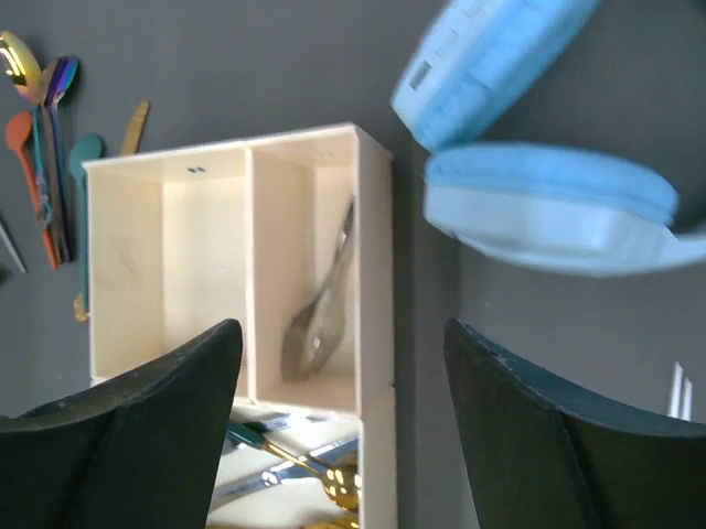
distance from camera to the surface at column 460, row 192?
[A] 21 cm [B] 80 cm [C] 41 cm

[A]

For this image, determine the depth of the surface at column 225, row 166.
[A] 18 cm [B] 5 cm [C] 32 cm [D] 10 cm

[C]

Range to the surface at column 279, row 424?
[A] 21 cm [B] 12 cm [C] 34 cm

[C]

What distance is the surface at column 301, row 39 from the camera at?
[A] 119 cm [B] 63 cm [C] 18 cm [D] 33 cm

[D]

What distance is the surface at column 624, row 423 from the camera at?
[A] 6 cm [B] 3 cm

[A]

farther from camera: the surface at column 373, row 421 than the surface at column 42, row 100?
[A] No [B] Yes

[A]

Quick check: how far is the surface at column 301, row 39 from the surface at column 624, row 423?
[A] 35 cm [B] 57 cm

[A]

